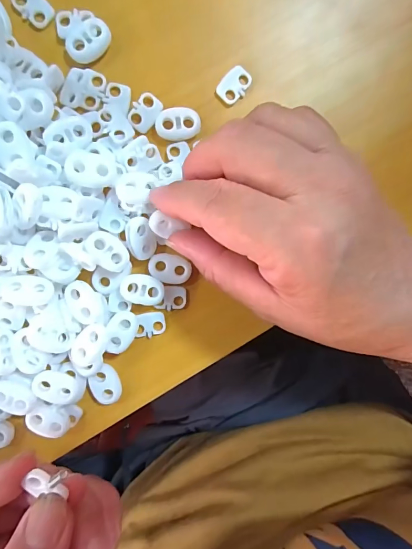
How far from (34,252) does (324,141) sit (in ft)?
0.436

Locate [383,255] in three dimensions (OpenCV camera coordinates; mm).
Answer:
(68, -7, 133)

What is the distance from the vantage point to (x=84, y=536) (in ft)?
0.471

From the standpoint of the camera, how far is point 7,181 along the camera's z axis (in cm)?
15.4

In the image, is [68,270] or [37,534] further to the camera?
[68,270]

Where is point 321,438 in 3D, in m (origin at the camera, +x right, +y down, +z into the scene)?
(0.081, 0.115, 0.244)

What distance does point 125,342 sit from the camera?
7.00 inches

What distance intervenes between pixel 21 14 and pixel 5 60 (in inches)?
1.10

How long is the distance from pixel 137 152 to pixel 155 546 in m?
0.246

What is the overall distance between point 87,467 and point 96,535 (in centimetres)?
25.9

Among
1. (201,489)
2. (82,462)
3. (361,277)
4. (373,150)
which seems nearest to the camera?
(361,277)

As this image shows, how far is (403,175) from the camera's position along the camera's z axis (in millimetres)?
200

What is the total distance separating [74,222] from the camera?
161mm

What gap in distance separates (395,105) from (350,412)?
0.204 meters

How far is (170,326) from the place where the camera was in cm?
19.0

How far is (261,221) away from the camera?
123 mm

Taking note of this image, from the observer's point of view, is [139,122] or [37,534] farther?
[139,122]

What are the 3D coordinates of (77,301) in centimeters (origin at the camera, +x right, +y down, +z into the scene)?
(-6.2, 1.3, 16.9)

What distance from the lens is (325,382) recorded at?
26.8 centimetres

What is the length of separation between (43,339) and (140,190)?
84 mm

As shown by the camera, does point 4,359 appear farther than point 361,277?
Yes

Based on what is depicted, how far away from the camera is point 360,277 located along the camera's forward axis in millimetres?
127

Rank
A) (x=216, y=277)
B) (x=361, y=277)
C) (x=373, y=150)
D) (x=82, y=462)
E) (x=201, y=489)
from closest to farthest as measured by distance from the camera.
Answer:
(x=361, y=277)
(x=216, y=277)
(x=373, y=150)
(x=201, y=489)
(x=82, y=462)
